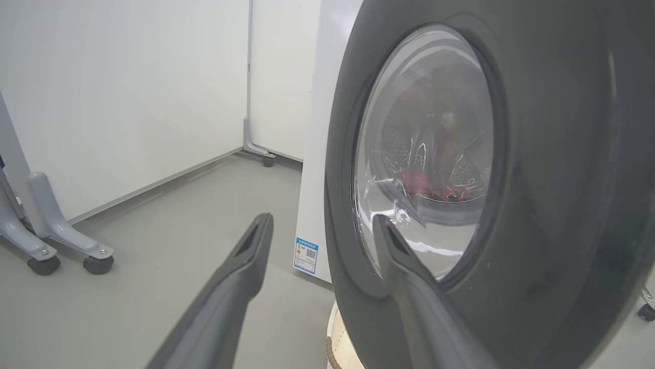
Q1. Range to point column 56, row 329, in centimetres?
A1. I'd say 46 cm.

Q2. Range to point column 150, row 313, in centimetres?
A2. I'd say 53 cm.

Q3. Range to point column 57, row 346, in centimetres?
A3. I'd say 43 cm.

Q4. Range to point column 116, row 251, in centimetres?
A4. I'd say 65 cm.

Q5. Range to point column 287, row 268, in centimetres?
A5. I'd say 71 cm.

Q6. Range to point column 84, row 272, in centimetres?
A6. I'd say 58 cm.

